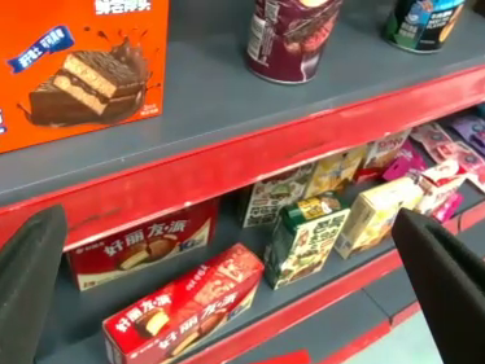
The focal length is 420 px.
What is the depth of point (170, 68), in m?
0.370
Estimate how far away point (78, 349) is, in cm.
64.5
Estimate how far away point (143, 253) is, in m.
0.728
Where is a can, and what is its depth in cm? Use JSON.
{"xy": [292, 23], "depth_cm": 33.3}
